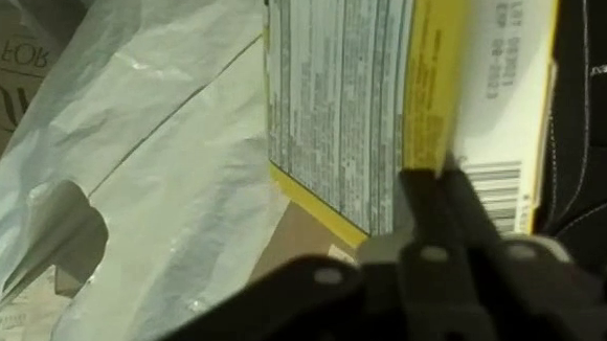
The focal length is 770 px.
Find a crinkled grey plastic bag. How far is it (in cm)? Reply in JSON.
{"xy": [134, 162], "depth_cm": 31.1}
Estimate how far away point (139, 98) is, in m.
0.311
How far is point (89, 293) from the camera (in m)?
0.317
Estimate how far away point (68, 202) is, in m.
0.311
